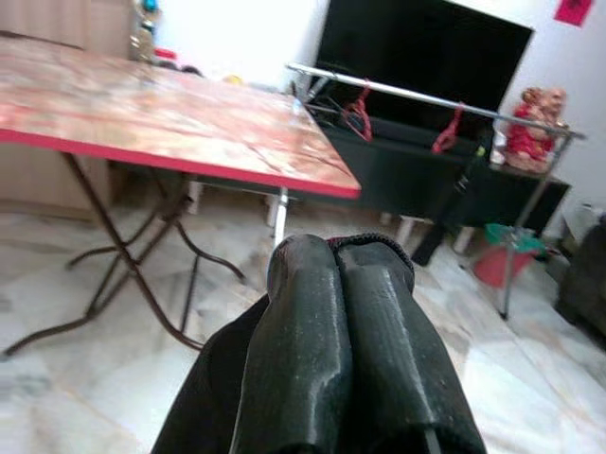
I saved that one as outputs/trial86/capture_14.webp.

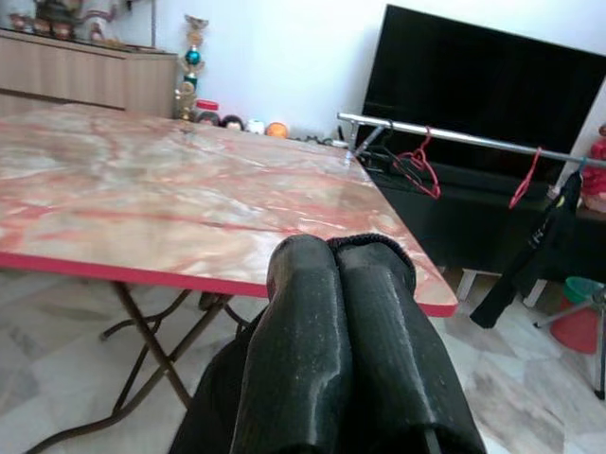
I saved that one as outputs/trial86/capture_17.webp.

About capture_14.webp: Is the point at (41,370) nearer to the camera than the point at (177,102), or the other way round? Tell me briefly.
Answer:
That would be the point at (177,102).
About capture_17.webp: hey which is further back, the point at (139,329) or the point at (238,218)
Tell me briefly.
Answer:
That would be the point at (139,329).
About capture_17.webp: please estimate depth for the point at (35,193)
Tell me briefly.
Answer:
20 in from the camera.
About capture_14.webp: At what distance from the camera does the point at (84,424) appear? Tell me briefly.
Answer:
Roughly 34 in.
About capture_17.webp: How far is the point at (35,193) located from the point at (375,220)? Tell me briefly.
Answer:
I'd say 20 in.
